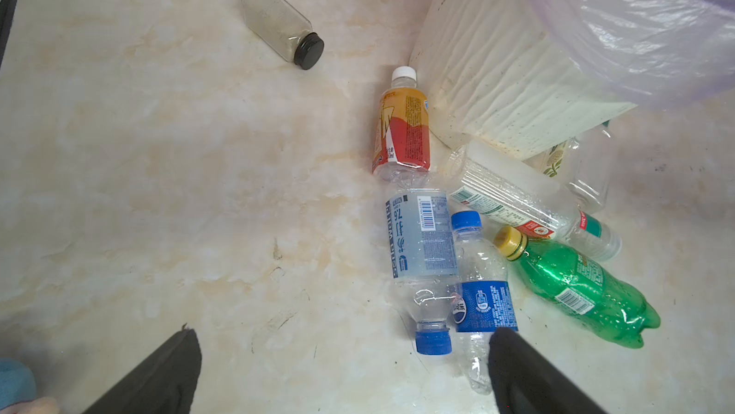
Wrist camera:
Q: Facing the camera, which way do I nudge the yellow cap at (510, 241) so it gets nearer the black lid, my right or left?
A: right
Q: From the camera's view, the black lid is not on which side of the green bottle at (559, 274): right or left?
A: right
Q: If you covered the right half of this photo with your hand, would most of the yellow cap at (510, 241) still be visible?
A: no
